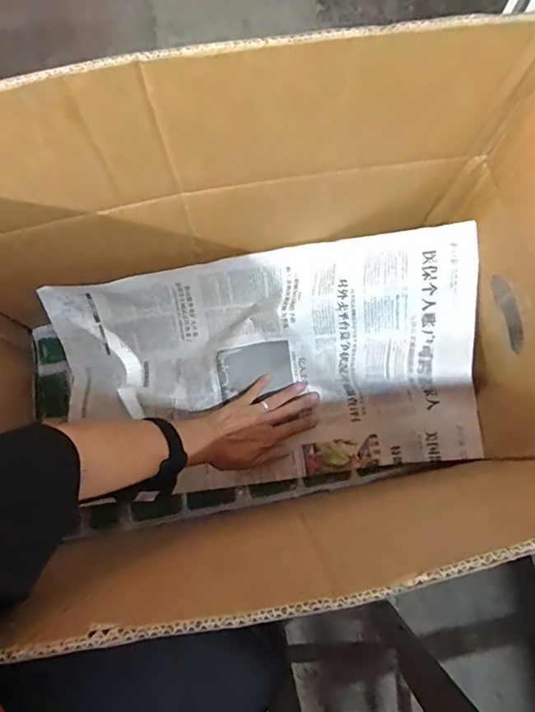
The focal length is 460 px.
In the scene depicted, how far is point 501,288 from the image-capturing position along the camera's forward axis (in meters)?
0.506

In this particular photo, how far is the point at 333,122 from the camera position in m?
0.406

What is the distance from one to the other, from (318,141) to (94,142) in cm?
19.7

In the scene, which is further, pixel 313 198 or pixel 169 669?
pixel 313 198

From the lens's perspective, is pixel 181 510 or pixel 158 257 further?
pixel 181 510

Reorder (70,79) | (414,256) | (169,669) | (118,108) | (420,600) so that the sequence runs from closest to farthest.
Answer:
(70,79) → (118,108) → (169,669) → (414,256) → (420,600)

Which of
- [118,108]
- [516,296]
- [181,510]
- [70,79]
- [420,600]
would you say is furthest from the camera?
[420,600]

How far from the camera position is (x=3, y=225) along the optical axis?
1.492 feet

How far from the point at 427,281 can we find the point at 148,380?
0.395 metres

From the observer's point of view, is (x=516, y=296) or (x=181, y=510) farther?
(x=181, y=510)

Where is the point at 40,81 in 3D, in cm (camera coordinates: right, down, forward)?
(-15.5, -18.8, 31.8)

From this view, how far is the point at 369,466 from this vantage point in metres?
0.638

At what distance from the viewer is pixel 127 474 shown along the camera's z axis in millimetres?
442

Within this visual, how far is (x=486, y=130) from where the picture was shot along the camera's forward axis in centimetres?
44.6

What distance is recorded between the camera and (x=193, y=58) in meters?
0.325

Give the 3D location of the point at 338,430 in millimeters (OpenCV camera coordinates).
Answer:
(98, 103, 640)

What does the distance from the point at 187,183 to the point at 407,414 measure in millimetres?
401

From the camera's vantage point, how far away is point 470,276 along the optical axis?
0.540m

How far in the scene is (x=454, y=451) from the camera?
0.602 metres

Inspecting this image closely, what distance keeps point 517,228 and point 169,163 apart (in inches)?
13.32

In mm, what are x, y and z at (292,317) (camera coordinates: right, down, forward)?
(33, -50, 609)

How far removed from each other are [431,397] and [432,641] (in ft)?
2.206

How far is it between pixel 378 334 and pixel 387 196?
166mm
